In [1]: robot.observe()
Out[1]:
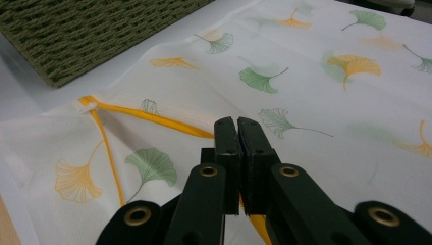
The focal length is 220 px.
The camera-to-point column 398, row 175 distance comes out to 17.2 centimetres.
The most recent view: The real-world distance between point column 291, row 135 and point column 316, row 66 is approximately 10.6 centimetres.
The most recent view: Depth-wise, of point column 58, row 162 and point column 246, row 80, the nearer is point column 58, row 162.
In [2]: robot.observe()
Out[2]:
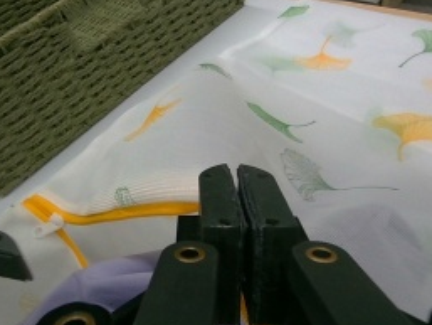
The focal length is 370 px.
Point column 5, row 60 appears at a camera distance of 29.5 centimetres.
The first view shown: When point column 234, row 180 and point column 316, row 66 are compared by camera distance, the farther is point column 316, row 66.
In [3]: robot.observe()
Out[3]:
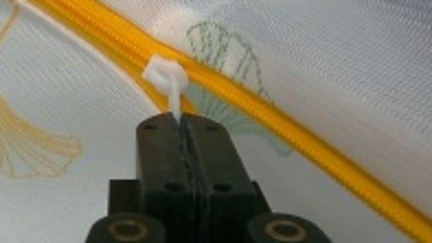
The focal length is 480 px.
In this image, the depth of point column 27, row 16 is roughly 14.8 centimetres.
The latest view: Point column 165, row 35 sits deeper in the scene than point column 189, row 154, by 4.8 centimetres.
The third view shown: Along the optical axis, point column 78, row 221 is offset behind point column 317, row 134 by 2.2 centimetres.
